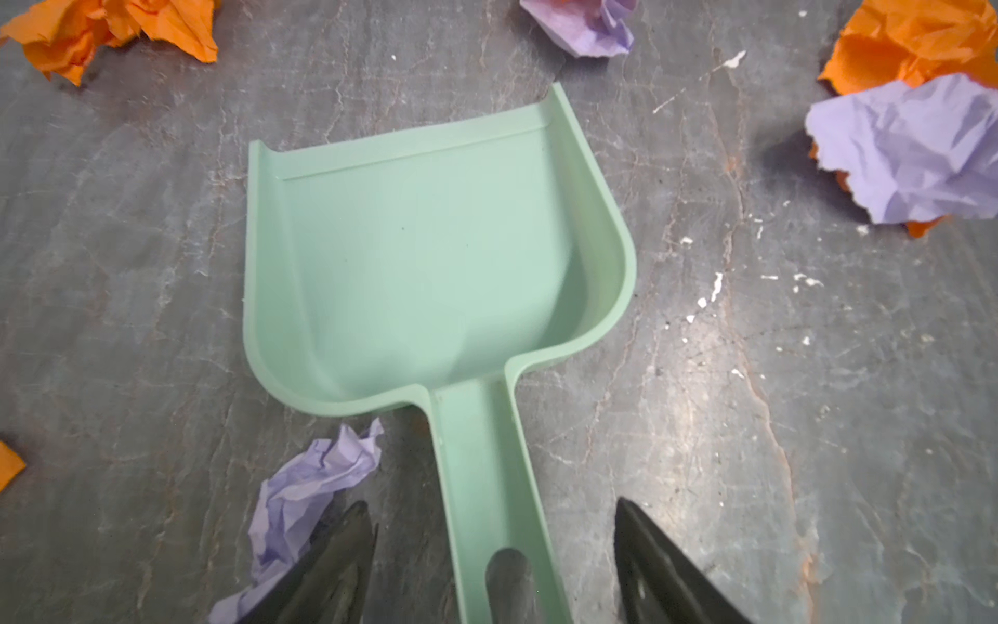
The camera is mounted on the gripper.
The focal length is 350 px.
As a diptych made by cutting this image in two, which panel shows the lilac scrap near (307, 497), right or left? left
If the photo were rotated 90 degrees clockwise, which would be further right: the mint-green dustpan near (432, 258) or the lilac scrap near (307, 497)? the mint-green dustpan
